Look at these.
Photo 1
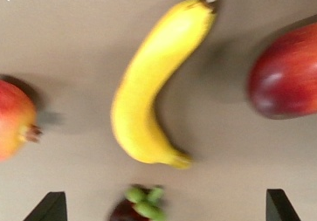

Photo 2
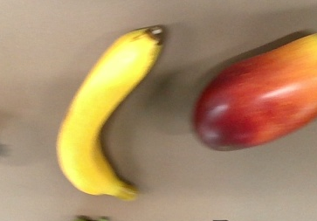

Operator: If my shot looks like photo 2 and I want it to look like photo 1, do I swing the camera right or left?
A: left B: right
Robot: A
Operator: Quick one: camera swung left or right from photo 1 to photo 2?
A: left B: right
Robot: B
